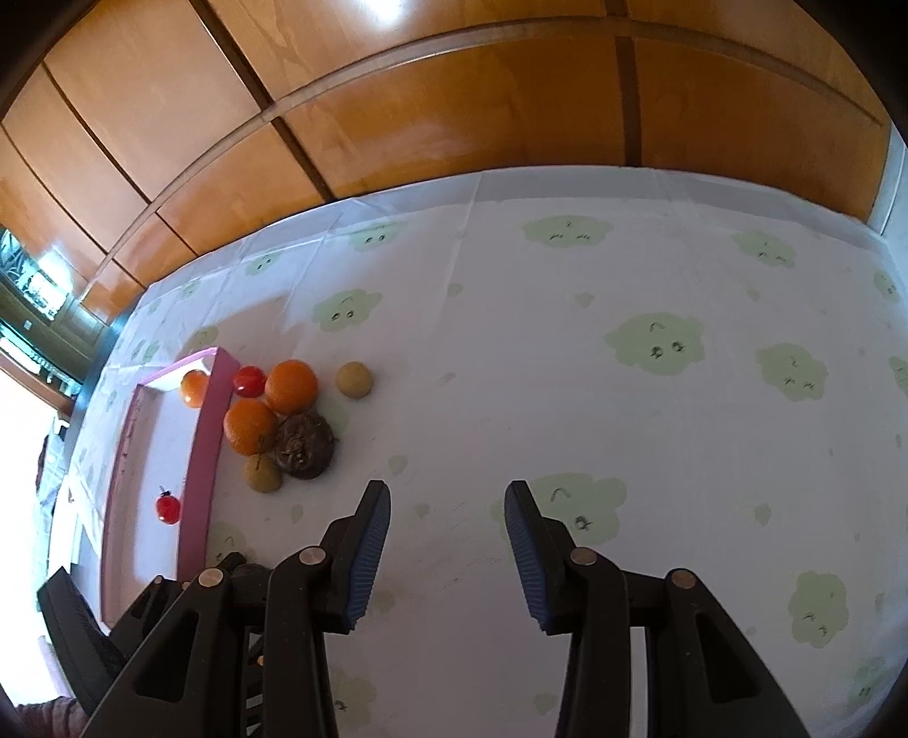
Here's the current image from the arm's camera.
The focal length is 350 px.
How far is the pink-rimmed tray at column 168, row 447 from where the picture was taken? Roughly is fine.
Somewhere near 11 inches.
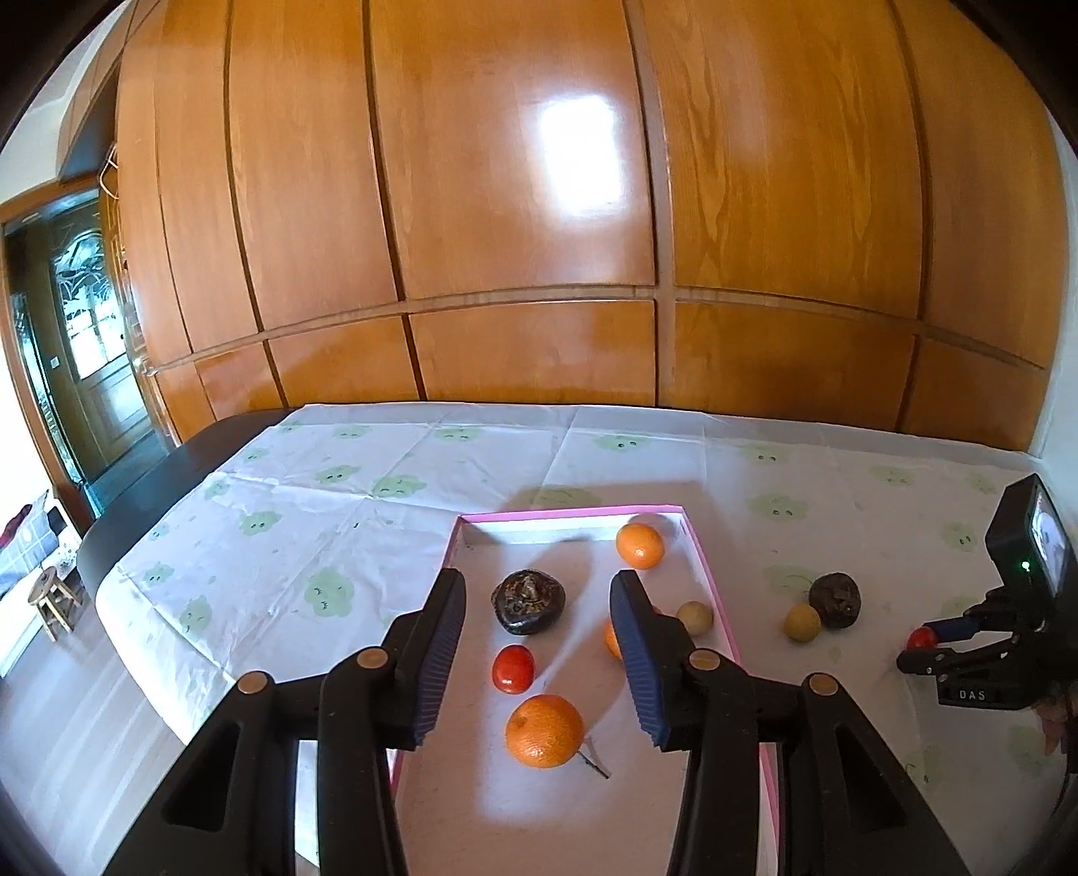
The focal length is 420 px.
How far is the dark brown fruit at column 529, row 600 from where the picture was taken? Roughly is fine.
Somewhere near 10 inches.
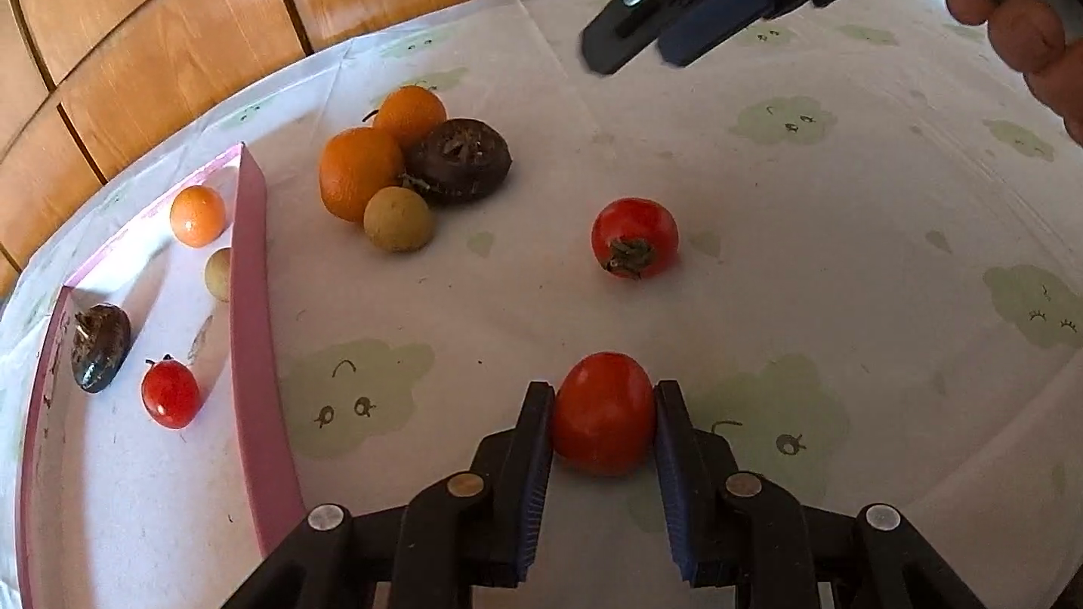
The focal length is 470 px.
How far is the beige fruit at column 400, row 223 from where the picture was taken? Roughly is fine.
Somewhere near 6 inches.
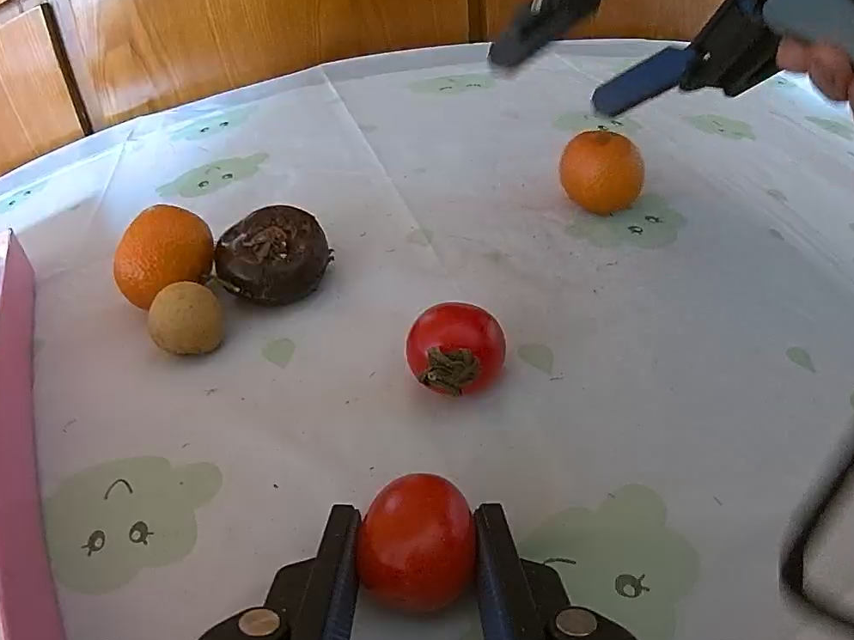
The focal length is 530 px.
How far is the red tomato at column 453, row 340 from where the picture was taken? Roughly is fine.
Somewhere near 5 inches.
